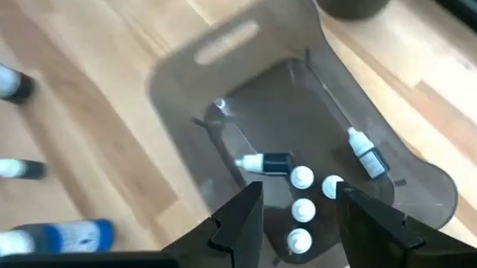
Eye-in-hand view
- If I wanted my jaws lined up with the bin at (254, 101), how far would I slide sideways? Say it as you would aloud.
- Left: three centimetres.
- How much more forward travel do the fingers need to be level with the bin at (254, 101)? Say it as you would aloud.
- Eighteen centimetres.
